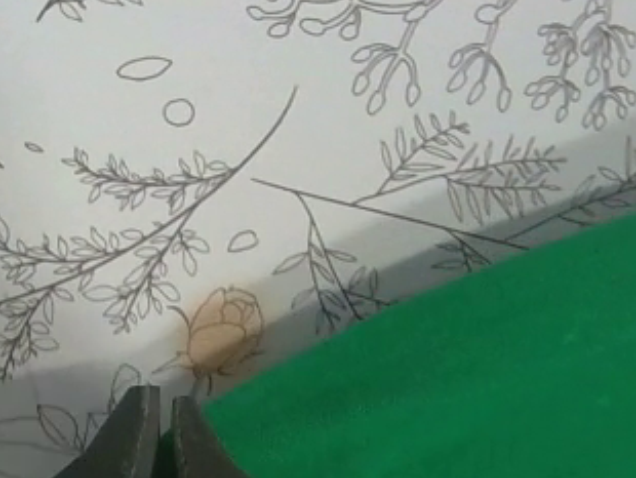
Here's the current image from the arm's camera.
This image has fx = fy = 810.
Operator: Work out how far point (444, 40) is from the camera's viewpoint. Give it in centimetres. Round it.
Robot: 19 cm.
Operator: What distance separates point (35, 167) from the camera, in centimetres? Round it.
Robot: 16 cm.
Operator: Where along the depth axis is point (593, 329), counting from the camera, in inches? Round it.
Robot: 8 in.
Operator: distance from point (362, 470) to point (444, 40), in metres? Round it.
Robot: 0.10 m.
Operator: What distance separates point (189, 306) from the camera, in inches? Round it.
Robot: 7 in.
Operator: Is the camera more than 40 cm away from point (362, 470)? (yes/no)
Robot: No.
